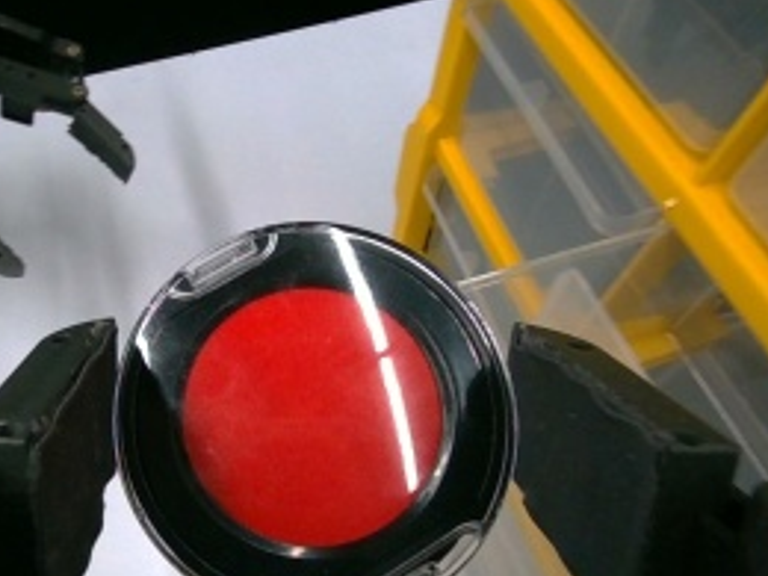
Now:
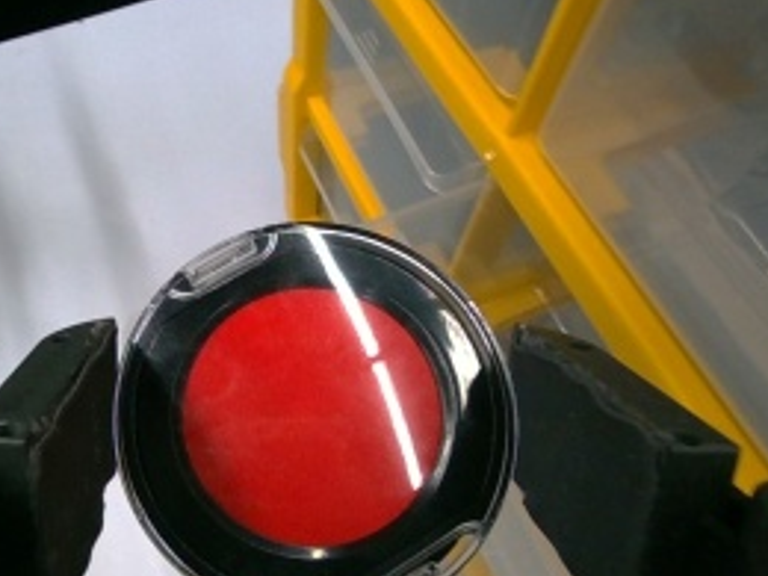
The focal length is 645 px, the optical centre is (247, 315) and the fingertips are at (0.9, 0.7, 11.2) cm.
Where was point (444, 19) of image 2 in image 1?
[627, 74]
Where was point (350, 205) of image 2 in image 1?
[476, 243]
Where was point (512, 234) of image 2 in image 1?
[678, 278]
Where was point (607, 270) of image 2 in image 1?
out of view
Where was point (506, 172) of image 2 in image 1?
[688, 219]
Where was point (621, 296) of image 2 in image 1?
out of view
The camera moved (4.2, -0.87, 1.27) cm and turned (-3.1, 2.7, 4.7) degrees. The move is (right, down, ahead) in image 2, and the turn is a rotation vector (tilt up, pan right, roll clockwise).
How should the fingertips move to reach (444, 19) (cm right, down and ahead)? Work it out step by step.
Match in image 1: (627, 74)
Lens distortion: small
With the camera's turn undone = (627, 74) rotated by (3.1, -2.7, -4.7) degrees = (573, 11)
Parallax in x = 573 - 444 = 129 px
Pixels from centre = 573 - 247 = 326 px
Depth = (focal length × move right - pixels from centre × move ahead) / parallax = (645 × 4.2 - 326 × 1.27) / 129 = (2709 - 414.02) / 129 = 2294.98 / 129 = 17.8 cm
Right of the camera = (x - centre x) × depth / focal length = (444 - 247) × 17.8 / 645 = 5.4 cm
Down from the camera = (y - centre y) × depth / focal length = (19 - 315) × 17.8 / 645 = -8.2 cm
From the fingertips = (right, down, depth) - fingertips = (5.4, -8.2, 17.8) - (0.9, 0.7, 11.2) = (4.5, -8.9, 6.6) cm
Is that point where the fingertips would close? no
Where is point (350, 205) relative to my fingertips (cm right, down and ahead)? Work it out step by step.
Match in image 1: (476, 243)
Lens distortion: small
With the camera's turn undone = (476, 243) rotated by (3.1, -2.7, -4.7) degrees = (436, 192)
Parallax in x = 436 - 350 = 86 px
Pixels from centre = 436 - 247 = 189 px
Depth = (focal length × move right - pixels from centre × move ahead) / parallax = (645 × 4.2 - 189 × 1.27) / 86 = (2709 - 240.03) / 86 = 2468.97 / 86 = 28.7 cm
Right of the camera = (x - centre x) × depth / focal length = (350 - 247) × 28.7 / 645 = 4.6 cm
Down from the camera = (y - centre y) × depth / focal length = (205 - 315) × 28.7 / 645 = -4.9 cm
From the fingertips = (right, down, depth) - fingertips = (4.6, -4.9, 28.7) - (0.9, 0.7, 11.2) = (3.7, -5.6, 17.5) cm
Is that point where the fingertips would close? no
